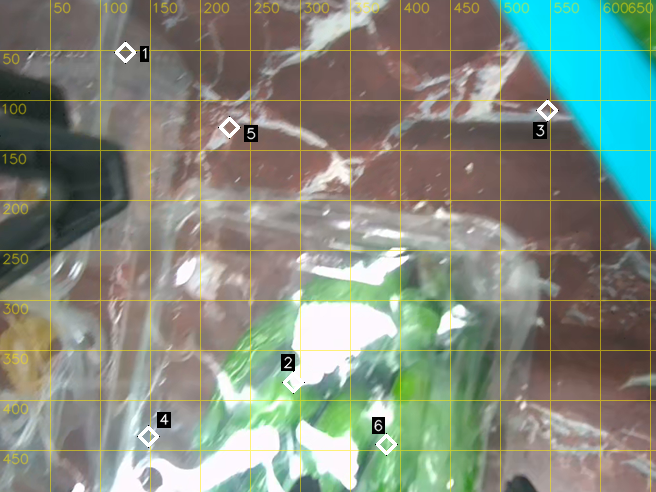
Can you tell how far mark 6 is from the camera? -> 151 mm
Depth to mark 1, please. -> 290 mm
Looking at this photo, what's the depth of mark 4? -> 252 mm
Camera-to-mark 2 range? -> 177 mm
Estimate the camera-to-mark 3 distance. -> 167 mm
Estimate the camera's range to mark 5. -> 246 mm
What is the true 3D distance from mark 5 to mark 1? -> 93 mm
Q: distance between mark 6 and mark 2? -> 43 mm
